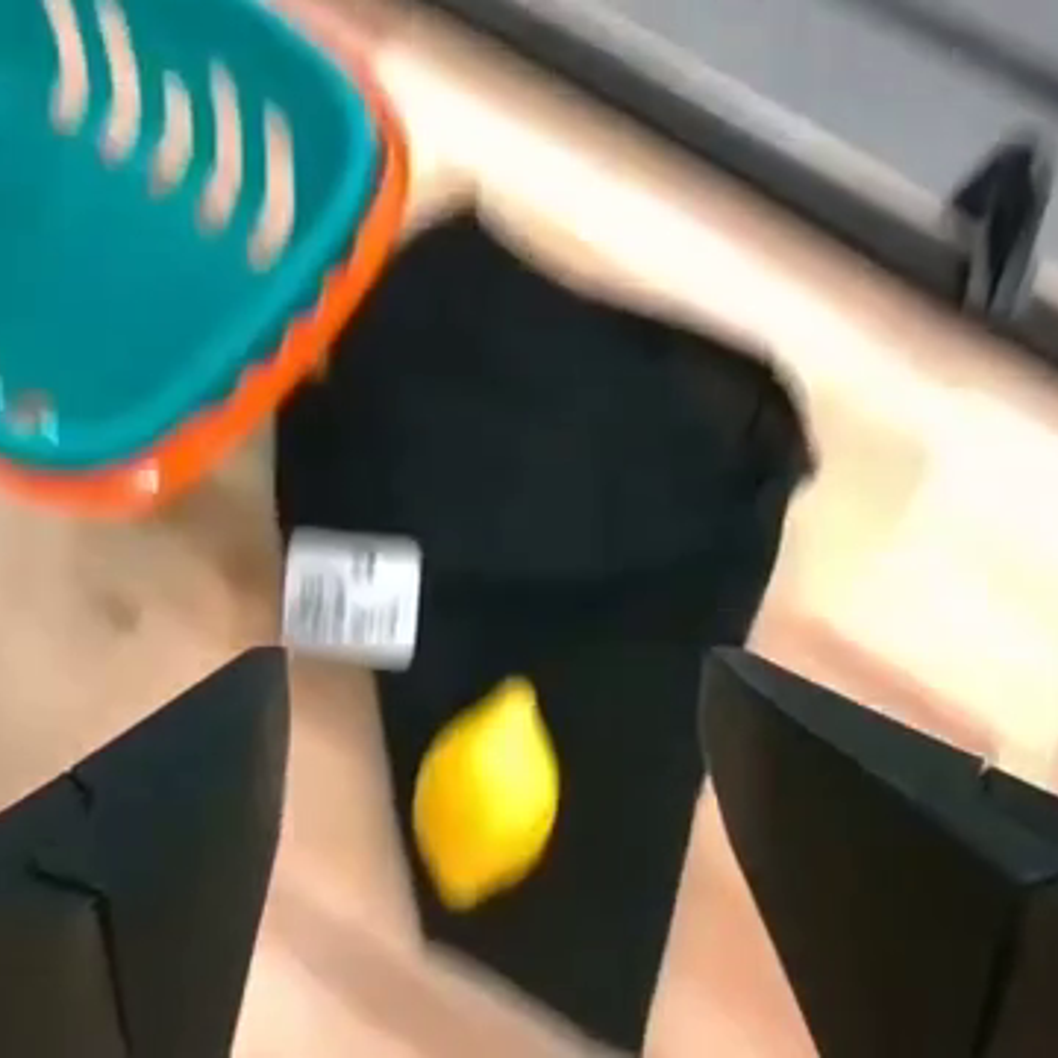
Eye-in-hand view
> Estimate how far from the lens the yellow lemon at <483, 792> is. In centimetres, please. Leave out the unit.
30
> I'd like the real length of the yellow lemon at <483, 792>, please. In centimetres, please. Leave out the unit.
7
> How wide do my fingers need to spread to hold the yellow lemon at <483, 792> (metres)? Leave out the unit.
0.05
